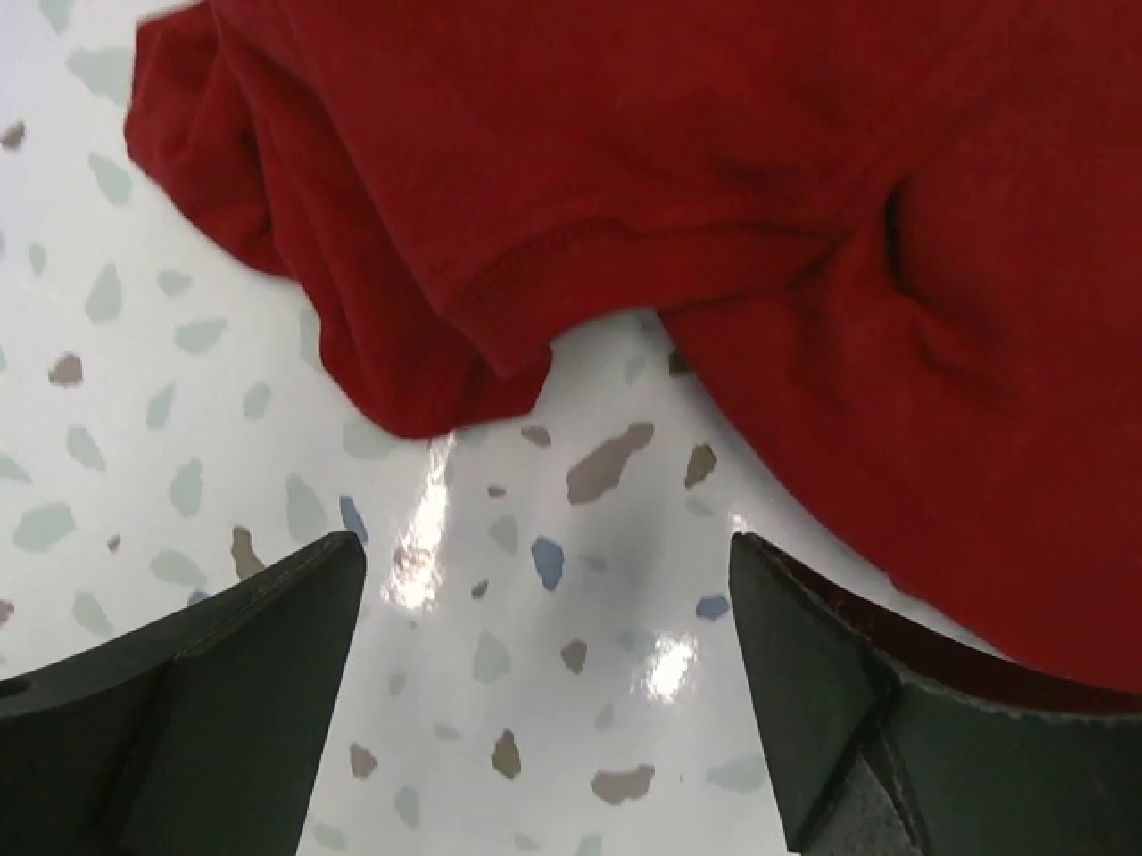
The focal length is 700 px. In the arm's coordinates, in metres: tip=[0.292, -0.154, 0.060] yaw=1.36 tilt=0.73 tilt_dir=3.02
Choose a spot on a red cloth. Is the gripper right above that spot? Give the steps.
Red cloth: pixel (866, 204)
Going straight down, the gripper lands at: (565, 499)
Offset right in the image ≈ 0.072 m
Offset up in the image ≈ 0.076 m
Image right, in the arm's axes = (cos(yaw), sin(yaw)) = (cos(1.36), sin(1.36)) = (0.209, 0.978)
Image up, in the arm's axes = (-sin(yaw), cos(yaw)) = (-0.978, 0.209)
Move = offset right × image right + offset up × image up = 0.072 × (0.209, 0.978) + 0.076 × (-0.978, 0.209) = (-0.059, 0.086) m
New position = tip + move = (0.292, -0.154) + (-0.059, 0.086) = (0.233, -0.068) m
Distance to move = √((-0.059)² + 0.086²) = 0.104 m
Lined up (within 0.02 m)? 0.104 ≥ 0.02, so no
